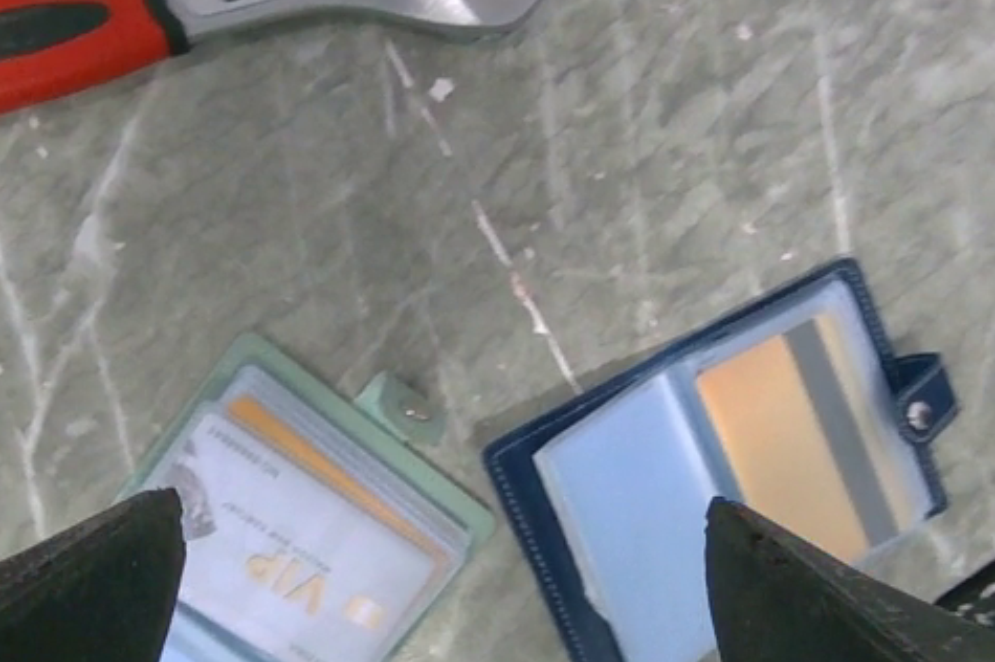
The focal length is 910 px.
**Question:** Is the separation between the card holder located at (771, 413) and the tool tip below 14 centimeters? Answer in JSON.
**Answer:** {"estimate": false}

